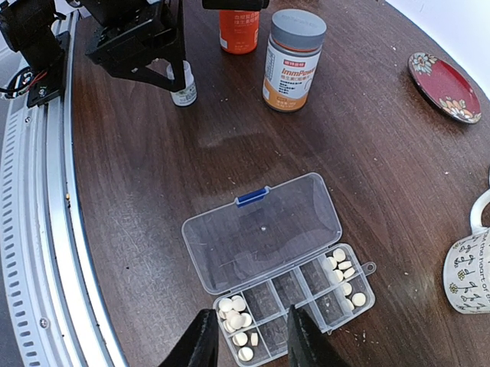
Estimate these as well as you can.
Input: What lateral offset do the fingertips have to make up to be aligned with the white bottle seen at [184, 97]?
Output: 2.9 inches left
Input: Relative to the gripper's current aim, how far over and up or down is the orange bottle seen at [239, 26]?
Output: 0.6 inches left; 6.0 inches up
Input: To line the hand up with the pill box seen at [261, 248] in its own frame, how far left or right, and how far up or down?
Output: 0.4 inches right; 2.2 inches down
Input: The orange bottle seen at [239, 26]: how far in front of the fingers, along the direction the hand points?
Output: 11.1 inches
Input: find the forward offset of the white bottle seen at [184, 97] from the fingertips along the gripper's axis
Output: 9.1 inches
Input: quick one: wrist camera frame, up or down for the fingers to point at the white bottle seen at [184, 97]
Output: up
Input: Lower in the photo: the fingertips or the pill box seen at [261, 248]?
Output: the fingertips
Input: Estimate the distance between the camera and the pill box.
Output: 8.8 inches
